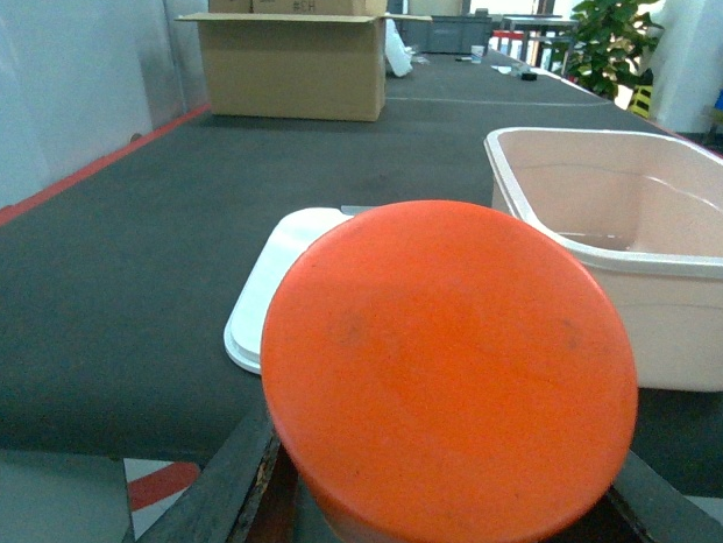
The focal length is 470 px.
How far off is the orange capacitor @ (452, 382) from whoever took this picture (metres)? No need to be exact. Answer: 0.06 m
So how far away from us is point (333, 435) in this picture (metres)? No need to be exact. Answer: 0.06 m
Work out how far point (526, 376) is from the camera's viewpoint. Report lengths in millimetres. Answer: 61 mm
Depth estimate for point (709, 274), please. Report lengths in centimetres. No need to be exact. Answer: 30 cm
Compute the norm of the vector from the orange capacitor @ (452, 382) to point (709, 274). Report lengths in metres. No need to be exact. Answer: 0.32 m
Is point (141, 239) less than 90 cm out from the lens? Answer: yes
